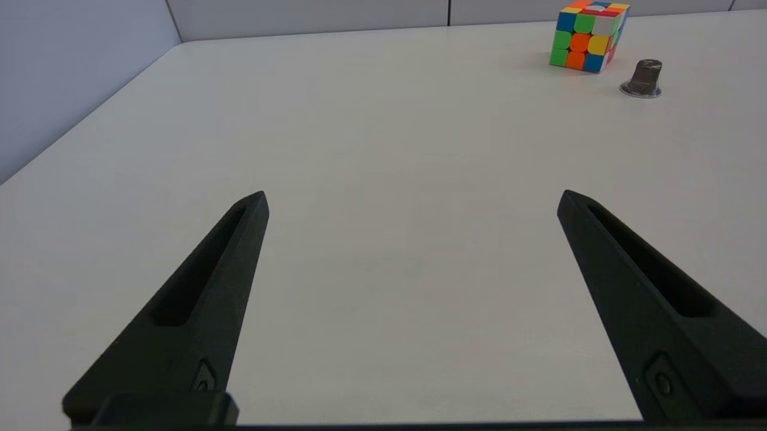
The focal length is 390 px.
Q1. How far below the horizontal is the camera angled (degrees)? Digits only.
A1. 41

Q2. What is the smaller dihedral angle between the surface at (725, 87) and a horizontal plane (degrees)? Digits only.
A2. 0

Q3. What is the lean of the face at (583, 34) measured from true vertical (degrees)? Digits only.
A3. 1

